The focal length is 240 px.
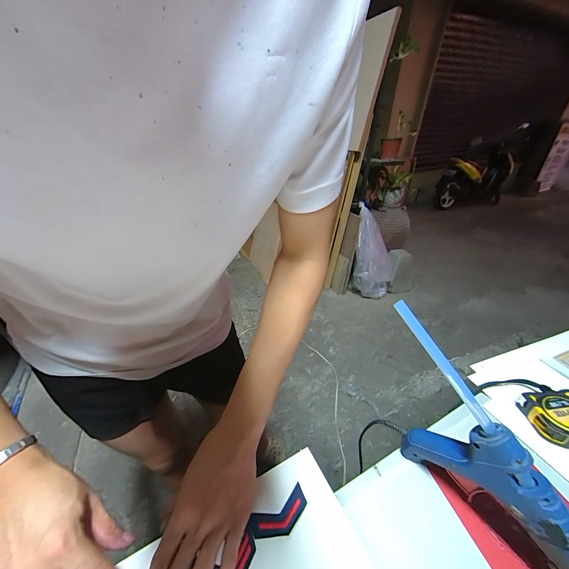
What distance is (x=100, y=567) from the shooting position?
215 mm

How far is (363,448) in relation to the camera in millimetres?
992

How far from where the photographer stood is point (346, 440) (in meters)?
0.999

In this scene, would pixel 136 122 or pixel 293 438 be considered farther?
pixel 293 438

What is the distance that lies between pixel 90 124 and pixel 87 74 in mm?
22

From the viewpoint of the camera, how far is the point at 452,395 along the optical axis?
116.7cm

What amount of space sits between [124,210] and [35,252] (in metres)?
0.079

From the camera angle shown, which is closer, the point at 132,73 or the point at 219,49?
the point at 132,73

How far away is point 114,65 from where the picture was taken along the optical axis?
0.415 feet

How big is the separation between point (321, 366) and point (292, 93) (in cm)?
130.0

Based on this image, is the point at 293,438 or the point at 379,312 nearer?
the point at 293,438

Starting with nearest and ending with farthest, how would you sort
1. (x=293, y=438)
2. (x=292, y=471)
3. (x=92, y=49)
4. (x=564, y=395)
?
(x=92, y=49) → (x=292, y=471) → (x=564, y=395) → (x=293, y=438)

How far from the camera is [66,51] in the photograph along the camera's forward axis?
11.6 centimetres

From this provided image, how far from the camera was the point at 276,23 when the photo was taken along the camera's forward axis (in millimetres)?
162

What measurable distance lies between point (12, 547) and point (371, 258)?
5.517 ft

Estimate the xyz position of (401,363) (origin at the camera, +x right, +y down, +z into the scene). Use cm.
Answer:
(65.2, 44.0, 135.7)

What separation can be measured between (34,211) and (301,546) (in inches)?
15.02

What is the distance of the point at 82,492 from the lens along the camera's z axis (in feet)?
0.796

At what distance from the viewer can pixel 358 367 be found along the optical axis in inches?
52.91

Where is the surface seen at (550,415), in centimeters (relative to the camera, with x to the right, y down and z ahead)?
(37.3, 18.5, 34.1)

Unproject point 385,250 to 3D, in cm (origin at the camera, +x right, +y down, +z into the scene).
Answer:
(70.3, -23.4, 168.8)

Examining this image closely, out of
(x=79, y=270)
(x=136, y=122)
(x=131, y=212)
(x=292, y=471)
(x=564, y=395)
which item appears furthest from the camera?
(x=564, y=395)

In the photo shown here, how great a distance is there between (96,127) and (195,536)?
0.341 m
